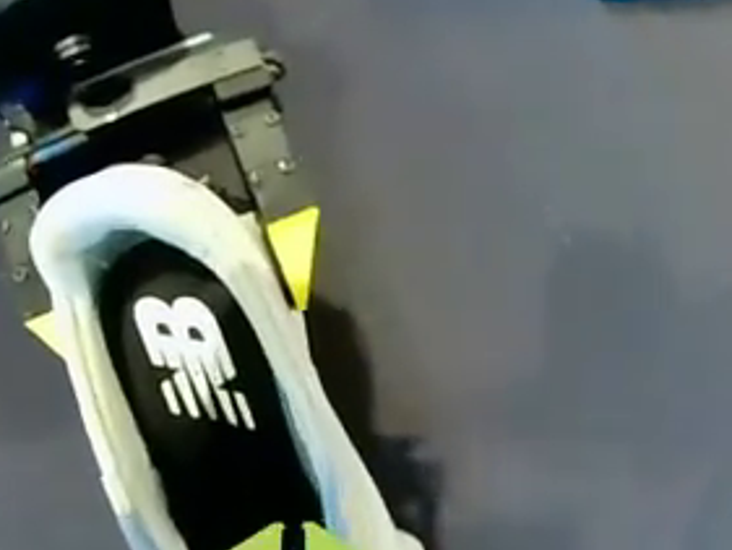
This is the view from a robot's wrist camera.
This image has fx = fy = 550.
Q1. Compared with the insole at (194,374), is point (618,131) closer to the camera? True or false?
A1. False

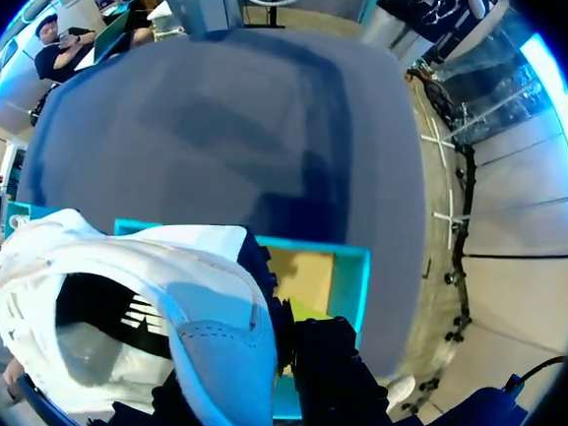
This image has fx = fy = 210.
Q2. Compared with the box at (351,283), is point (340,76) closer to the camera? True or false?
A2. False

